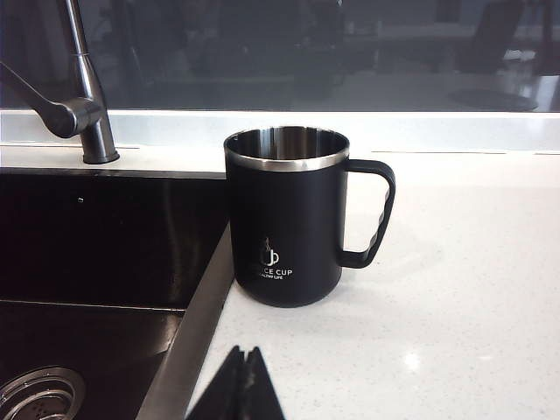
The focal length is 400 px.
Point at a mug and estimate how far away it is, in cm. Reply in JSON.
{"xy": [286, 172], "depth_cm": 22.2}
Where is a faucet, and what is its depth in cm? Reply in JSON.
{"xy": [80, 115], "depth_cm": 48.7}
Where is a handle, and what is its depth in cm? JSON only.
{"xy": [354, 260], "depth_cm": 28.6}
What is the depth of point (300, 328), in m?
0.258
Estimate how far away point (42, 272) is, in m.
0.545
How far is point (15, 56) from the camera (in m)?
0.590
